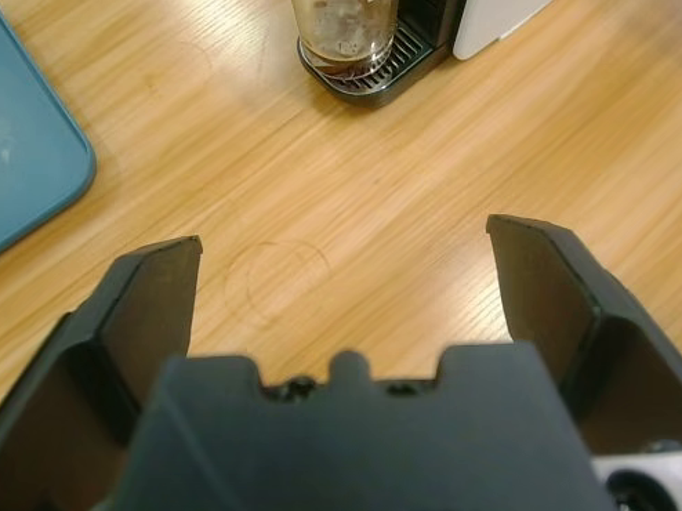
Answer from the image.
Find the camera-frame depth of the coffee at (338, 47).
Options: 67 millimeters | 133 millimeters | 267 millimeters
267 millimeters
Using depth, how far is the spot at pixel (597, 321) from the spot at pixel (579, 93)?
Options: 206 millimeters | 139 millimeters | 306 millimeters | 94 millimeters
306 millimeters
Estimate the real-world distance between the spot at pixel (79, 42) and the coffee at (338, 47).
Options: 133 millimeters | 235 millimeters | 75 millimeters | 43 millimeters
235 millimeters
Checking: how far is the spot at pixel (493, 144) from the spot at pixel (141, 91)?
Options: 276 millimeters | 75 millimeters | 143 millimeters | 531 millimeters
276 millimeters
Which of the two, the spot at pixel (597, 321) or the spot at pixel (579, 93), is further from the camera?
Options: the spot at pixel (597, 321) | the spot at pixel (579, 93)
the spot at pixel (579, 93)
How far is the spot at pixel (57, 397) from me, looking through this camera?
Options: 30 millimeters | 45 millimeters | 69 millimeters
69 millimeters
